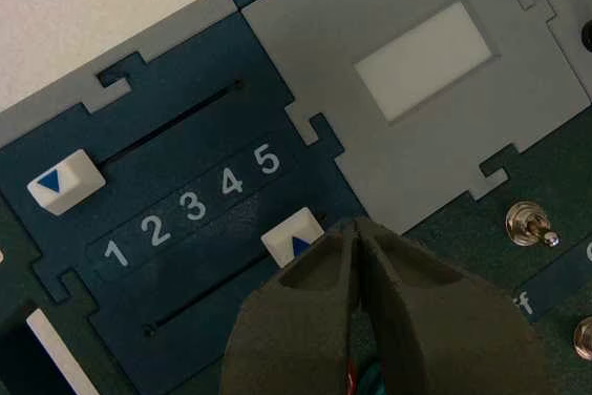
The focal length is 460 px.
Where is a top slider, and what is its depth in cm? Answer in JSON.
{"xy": [66, 183], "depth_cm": 13.5}
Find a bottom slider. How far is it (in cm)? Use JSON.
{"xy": [289, 238], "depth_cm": 14.7}
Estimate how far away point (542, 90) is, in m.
0.173
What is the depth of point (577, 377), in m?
0.174
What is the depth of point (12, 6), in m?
0.227
